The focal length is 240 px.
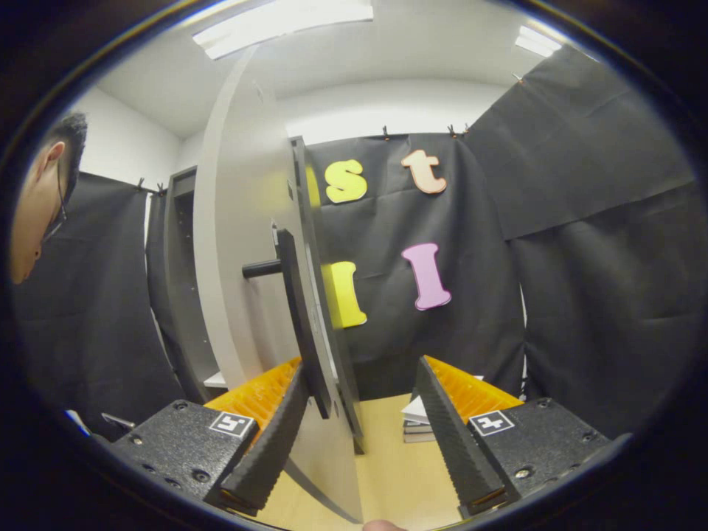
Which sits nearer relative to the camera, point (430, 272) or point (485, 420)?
point (485, 420)

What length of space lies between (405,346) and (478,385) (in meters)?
0.730

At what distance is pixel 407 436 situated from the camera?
408mm

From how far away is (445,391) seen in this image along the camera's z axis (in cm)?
8.7

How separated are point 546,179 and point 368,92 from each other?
43.69 inches

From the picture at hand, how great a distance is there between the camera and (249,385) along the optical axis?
0.292ft

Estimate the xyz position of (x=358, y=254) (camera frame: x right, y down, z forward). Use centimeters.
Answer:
(1.5, -4.7, 85.3)

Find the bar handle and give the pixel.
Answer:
(299,309)

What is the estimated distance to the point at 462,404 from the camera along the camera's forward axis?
0.077 metres

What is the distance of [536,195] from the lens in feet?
1.826

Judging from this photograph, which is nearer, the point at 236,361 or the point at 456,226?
the point at 236,361

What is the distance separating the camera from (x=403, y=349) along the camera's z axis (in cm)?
76.0

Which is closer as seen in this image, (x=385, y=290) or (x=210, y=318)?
(x=210, y=318)

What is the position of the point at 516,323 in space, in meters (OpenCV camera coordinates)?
(0.600, 0.240, 0.696)

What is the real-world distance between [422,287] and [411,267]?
87mm

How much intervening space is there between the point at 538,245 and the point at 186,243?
1.002m

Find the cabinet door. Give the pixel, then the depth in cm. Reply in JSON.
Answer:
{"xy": [247, 258], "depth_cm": 13.2}

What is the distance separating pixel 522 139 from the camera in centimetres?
52.9

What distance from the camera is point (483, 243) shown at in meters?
0.757
